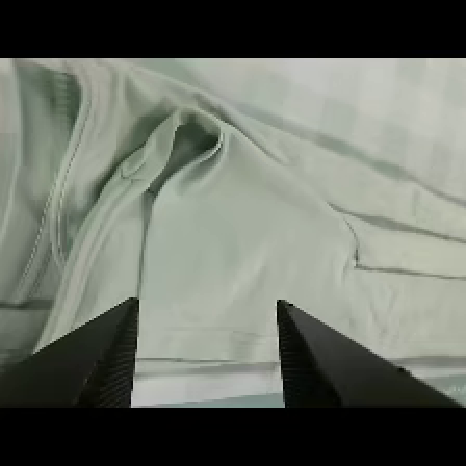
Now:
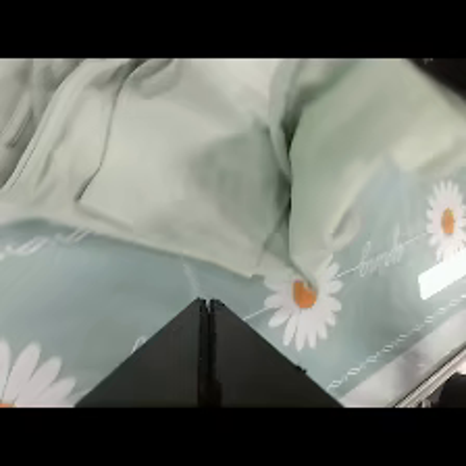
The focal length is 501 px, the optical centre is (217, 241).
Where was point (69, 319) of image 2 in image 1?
out of view
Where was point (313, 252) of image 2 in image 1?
out of view
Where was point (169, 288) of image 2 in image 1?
out of view
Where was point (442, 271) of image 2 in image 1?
out of view
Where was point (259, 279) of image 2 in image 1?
out of view
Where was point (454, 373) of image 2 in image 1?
out of view
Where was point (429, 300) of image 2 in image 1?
out of view
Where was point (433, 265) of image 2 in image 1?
out of view
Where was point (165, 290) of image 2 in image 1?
out of view
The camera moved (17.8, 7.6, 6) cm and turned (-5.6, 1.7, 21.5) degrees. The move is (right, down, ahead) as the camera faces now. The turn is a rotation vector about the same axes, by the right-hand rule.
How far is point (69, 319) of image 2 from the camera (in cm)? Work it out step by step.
Same point in image 1: out of view, so can't triangulate
Depth ~ 35.2 cm
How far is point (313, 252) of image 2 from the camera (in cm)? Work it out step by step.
Same point in image 1: out of view, so can't triangulate
Depth ~ 51.7 cm
